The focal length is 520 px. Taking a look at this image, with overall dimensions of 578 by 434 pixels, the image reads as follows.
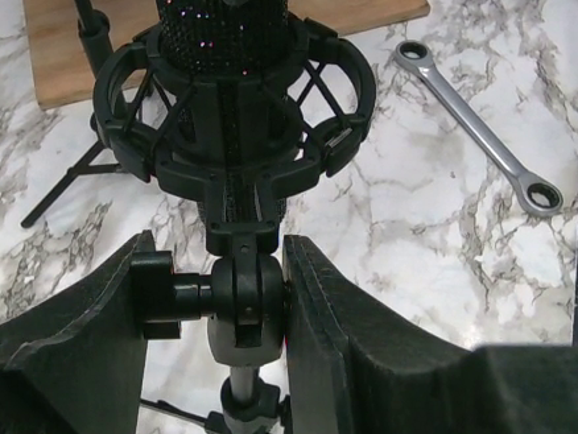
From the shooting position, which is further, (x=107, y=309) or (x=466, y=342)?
(x=466, y=342)

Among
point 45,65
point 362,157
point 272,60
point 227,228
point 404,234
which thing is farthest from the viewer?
point 45,65

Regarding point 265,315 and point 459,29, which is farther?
point 459,29

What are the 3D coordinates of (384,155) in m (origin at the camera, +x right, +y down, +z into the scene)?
(0.087, -0.057, 0.481)

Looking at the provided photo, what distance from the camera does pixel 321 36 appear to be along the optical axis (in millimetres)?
176

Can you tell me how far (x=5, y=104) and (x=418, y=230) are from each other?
1.369ft

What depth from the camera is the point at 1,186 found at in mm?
443

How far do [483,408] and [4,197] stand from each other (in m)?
0.483

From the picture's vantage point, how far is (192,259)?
0.399ft

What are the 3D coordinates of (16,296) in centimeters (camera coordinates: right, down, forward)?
(-21.3, 6.2, 39.0)

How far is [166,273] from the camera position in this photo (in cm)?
11.0

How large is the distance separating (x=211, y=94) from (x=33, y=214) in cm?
33.4

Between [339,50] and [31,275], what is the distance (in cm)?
33.0

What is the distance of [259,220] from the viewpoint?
140mm

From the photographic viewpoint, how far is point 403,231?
439 mm

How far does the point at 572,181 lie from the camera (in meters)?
0.474

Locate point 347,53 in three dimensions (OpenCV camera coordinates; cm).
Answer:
(2.0, -5.7, 17.9)

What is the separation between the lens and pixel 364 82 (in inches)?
6.68

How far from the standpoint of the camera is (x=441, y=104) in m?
0.518

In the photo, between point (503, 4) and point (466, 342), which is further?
point (503, 4)

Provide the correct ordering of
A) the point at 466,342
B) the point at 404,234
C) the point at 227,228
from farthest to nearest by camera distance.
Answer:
the point at 404,234
the point at 466,342
the point at 227,228

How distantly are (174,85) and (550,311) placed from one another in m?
0.363

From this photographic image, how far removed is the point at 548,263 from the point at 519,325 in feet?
0.209
